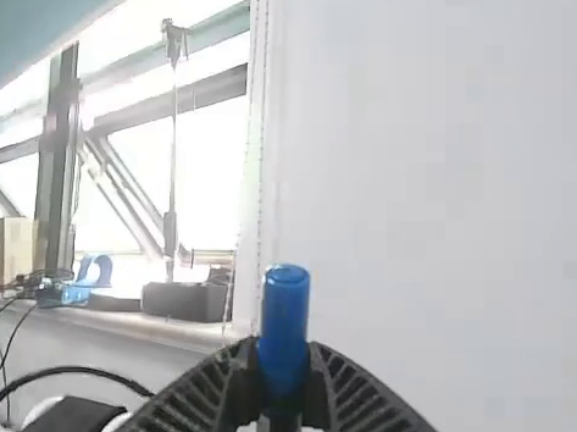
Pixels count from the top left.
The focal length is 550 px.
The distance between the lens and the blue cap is 12.0 cm.
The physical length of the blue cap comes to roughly 2.9 cm.
